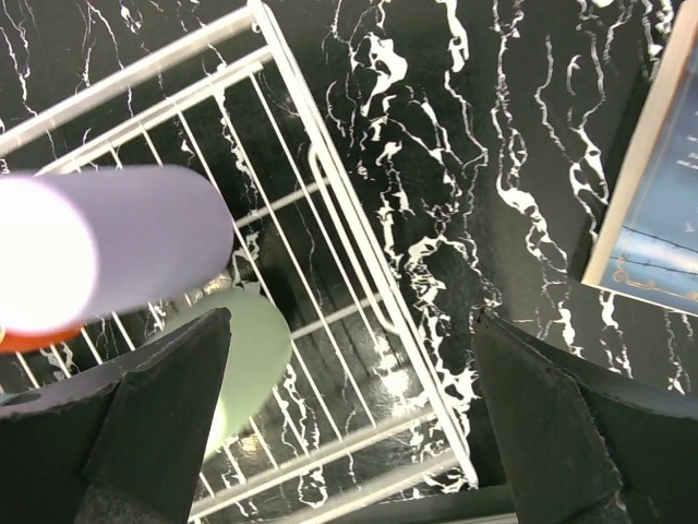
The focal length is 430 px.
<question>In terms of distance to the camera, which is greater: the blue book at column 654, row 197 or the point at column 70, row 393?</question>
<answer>I'd go with the blue book at column 654, row 197.</answer>
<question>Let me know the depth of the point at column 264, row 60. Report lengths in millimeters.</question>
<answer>312 millimeters from the camera.</answer>
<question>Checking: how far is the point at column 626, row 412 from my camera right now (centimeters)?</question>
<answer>That's 6.6 centimeters.</answer>
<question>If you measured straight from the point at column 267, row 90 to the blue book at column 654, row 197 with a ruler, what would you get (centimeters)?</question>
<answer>It comes to 28.7 centimeters.</answer>
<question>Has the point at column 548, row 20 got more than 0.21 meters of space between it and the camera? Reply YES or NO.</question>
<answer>YES</answer>
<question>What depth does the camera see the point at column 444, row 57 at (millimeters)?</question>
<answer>Somewhere near 308 millimeters.</answer>
